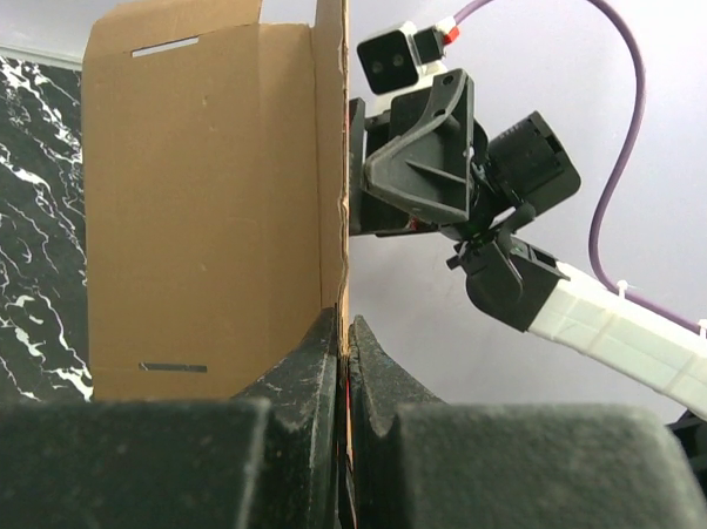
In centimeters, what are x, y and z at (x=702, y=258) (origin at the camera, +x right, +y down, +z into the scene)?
(44.9, -0.8, 58.8)

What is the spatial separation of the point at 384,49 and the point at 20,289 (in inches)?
14.37

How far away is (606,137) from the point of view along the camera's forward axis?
23.54 inches

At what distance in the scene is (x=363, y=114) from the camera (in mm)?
332

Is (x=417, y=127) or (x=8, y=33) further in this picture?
(x=8, y=33)

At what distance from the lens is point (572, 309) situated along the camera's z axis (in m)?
0.36

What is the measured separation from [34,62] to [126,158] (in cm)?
53.3

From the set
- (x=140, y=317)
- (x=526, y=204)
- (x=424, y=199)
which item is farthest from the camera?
(x=526, y=204)

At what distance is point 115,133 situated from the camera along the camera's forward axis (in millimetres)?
190

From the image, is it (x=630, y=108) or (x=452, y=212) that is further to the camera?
(x=630, y=108)

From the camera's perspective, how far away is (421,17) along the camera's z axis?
0.66 metres

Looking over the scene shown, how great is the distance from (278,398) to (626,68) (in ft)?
2.19

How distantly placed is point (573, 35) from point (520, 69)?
7.2cm

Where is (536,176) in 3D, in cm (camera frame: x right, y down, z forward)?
(13.8, -6.7, 34.9)

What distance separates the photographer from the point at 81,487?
3.0cm

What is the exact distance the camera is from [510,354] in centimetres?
72.6

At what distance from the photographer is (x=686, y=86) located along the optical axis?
1.821 feet

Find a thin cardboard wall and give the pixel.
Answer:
(206, 216)
